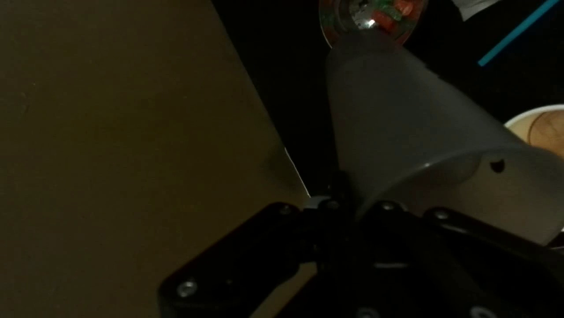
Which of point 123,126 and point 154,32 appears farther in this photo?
point 154,32

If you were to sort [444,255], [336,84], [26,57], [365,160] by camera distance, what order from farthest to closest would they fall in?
[26,57], [336,84], [365,160], [444,255]

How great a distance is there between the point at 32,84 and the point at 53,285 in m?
0.221

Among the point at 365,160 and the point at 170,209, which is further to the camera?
the point at 170,209

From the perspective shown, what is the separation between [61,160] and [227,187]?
19.8 centimetres

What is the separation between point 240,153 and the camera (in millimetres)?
499

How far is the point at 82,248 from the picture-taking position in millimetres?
331

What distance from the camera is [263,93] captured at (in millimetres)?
554

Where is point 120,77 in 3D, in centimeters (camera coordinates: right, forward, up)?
(-22.0, 43.2, 11.1)

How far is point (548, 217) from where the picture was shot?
0.488 feet

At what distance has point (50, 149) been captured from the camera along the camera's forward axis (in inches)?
13.72

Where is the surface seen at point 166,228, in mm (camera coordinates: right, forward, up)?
(-143, 390, -82)

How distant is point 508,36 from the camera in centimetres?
31.2

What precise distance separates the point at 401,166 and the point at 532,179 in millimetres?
77

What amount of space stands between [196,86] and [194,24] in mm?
127

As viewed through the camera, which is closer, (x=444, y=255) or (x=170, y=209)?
(x=444, y=255)

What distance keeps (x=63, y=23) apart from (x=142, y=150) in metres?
0.192

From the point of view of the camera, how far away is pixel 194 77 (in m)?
0.505

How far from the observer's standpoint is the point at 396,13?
1.176 feet

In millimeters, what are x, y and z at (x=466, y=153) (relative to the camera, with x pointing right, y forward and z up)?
(64, 115, 2)

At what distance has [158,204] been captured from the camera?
396 millimetres

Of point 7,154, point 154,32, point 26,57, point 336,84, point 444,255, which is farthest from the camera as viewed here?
point 154,32

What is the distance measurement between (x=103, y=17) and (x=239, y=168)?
0.926ft
